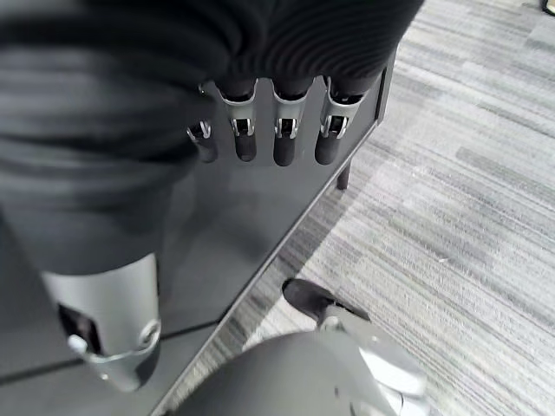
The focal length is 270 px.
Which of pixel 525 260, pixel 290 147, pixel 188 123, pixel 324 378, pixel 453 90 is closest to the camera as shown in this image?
pixel 188 123

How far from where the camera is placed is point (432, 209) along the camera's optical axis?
1.808 ft

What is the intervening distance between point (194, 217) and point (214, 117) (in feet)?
0.247

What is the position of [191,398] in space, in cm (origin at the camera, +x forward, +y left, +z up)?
(13.0, 3.5, -8.4)

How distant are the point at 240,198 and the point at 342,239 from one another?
0.399m

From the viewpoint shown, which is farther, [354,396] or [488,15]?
[488,15]

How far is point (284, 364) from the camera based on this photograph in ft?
0.475

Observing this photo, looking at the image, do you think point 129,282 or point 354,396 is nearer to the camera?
point 129,282

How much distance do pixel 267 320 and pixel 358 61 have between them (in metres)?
0.568

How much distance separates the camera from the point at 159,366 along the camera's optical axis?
31.2 cm

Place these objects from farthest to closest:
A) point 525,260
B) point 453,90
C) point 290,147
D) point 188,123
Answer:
1. point 453,90
2. point 525,260
3. point 290,147
4. point 188,123

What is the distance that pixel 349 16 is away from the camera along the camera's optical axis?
64mm

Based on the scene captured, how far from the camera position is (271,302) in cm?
59.4

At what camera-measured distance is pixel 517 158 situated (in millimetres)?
533

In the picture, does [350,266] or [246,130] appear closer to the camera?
[246,130]

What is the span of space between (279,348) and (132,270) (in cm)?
11.8

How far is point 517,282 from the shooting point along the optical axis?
48.0 cm

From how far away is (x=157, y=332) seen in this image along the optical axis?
0.081 m

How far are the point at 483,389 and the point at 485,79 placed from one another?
623 mm

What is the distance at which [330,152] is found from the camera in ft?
0.502

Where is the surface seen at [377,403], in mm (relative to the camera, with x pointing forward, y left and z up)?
(174, -72, -116)

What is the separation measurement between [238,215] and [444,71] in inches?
26.19

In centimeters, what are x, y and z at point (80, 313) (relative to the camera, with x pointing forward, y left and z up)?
(6.1, 4.1, -2.0)
